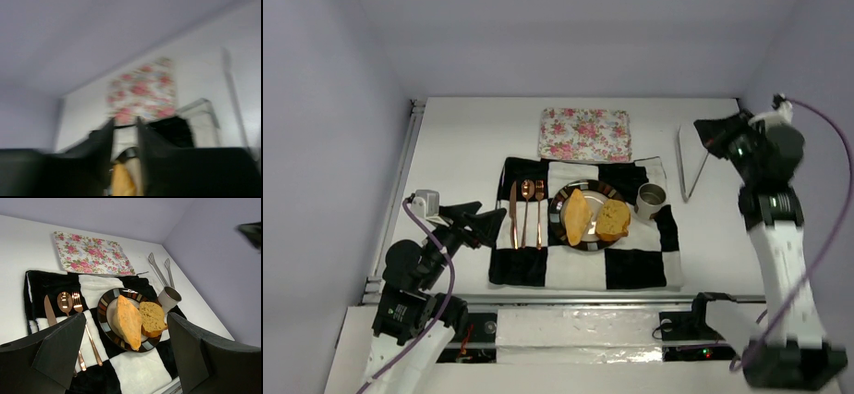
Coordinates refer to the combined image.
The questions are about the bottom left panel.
Q1. What distance is the plate at <111, 313> from the robot's fingertips, in centimetres?
A1. Approx. 32.9 centimeters.

